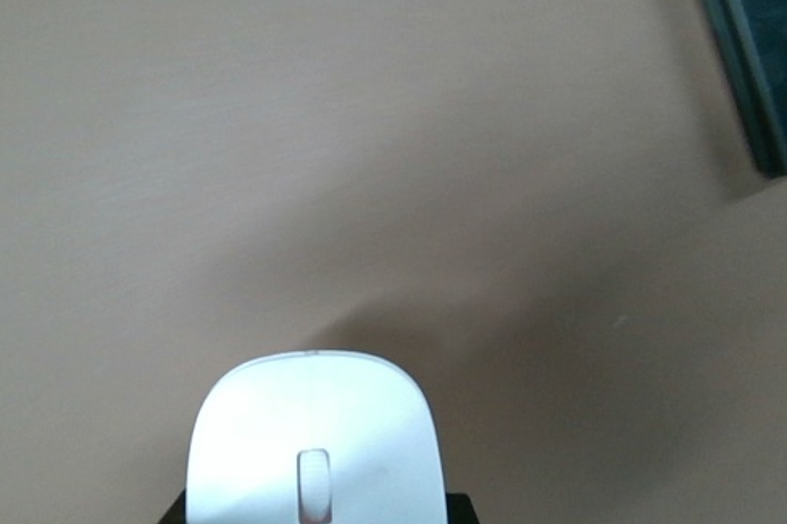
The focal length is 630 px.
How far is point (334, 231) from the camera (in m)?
0.207
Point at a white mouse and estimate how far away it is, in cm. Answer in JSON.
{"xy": [316, 516], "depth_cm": 13.5}
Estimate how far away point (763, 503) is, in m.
0.226
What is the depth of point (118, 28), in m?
0.196
